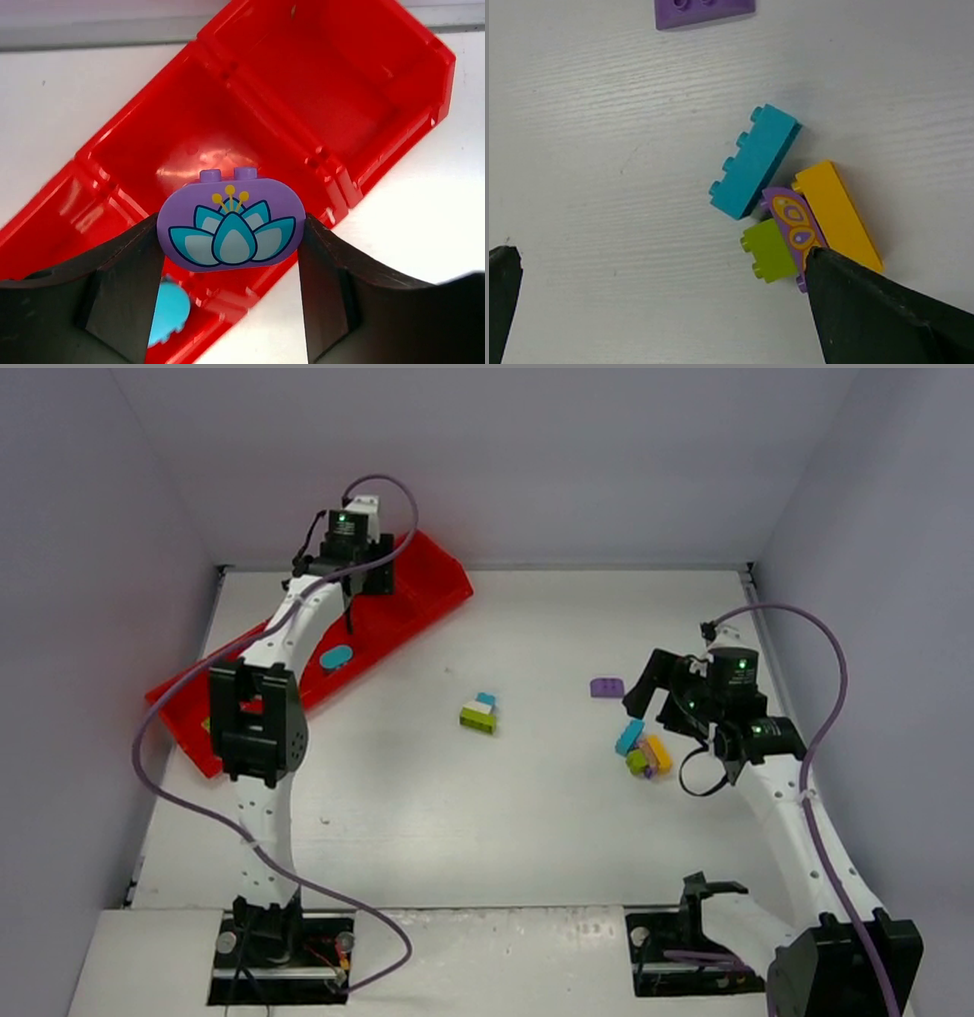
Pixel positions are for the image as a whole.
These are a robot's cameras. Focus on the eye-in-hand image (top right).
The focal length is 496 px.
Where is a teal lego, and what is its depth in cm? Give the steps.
Position in the image: (755, 160)
Edge pixels: (723, 211), (782, 111)
Span in the image = sqrt((782 - 723)^2 + (211 - 111)^2) = 116 px
True span ≈ 6.3 cm
Depth = focal length * true span / span in the image = 496 * 6.3 / 116 = 26.9 cm
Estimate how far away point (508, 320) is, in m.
0.141
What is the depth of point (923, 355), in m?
0.080
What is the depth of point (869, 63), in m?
0.272
